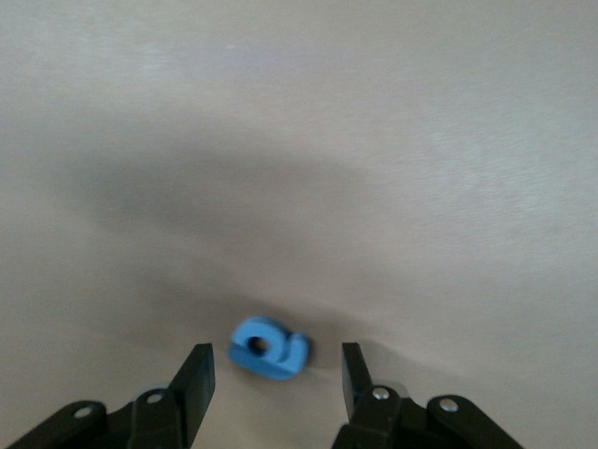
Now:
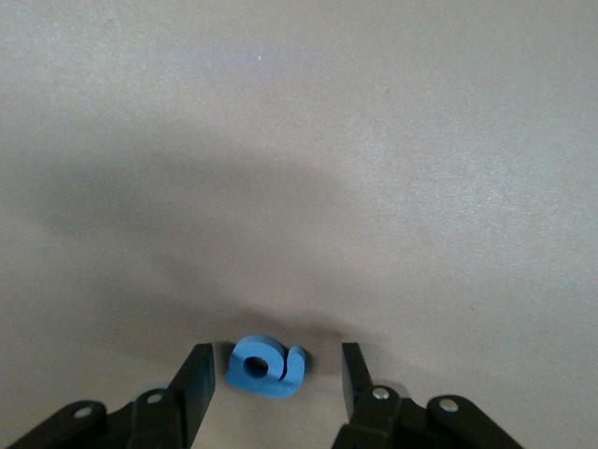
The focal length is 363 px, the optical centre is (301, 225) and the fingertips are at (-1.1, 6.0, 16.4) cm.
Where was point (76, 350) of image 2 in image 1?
[91, 338]
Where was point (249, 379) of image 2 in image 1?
[252, 357]
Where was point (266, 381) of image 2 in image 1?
[269, 361]
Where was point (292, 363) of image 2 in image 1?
[296, 347]
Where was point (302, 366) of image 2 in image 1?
[305, 350]
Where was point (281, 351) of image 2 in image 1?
[284, 334]
